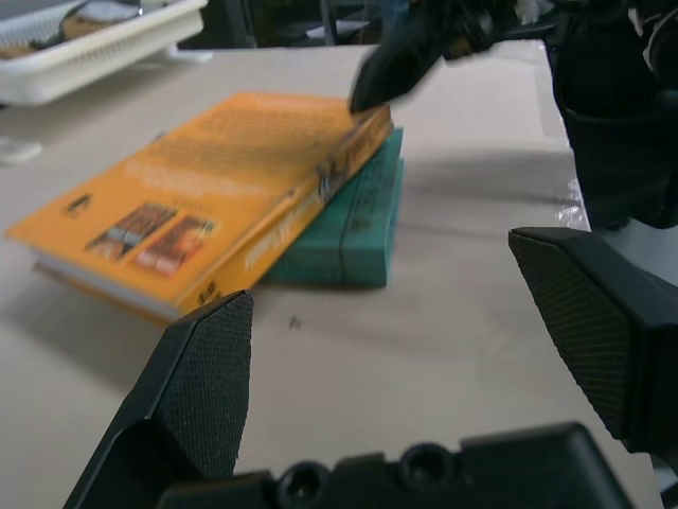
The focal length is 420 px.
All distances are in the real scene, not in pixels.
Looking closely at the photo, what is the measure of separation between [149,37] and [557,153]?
1.679 feet

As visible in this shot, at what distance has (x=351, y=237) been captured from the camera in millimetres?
249

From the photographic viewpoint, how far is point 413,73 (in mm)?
253

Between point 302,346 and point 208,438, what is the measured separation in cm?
14.5

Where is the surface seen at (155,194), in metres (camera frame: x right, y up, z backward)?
(-0.113, 0.037, -0.254)

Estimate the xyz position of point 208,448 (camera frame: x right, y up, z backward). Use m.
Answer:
(-0.023, -0.033, -0.071)

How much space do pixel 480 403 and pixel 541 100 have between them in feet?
1.395

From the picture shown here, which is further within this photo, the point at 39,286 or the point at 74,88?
the point at 74,88

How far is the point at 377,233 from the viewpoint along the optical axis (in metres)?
0.249

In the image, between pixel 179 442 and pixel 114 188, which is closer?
pixel 179 442

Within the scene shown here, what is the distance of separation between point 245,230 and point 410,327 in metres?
0.104

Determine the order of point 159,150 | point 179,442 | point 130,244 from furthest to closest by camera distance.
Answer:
1. point 159,150
2. point 130,244
3. point 179,442

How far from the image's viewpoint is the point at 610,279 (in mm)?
69

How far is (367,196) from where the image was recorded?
0.277m

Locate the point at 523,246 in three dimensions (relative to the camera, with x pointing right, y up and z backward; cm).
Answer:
(4.3, 0.2, -9.7)

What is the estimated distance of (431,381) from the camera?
208mm

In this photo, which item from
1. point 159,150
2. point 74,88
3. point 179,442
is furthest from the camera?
point 74,88

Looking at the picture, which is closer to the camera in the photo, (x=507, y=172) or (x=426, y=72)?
(x=426, y=72)

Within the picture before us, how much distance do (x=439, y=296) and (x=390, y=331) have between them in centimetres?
4.3

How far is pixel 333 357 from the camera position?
0.700ft

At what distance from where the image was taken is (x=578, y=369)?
0.258ft

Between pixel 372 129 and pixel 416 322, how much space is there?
146mm

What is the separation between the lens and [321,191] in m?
0.259
